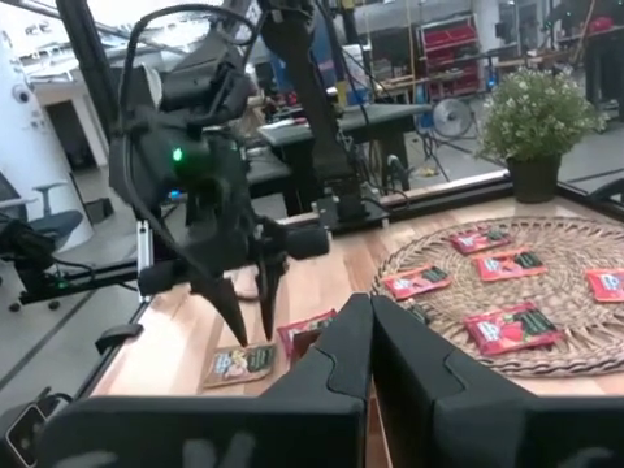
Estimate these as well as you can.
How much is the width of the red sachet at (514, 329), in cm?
7.6
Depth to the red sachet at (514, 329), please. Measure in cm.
41.0
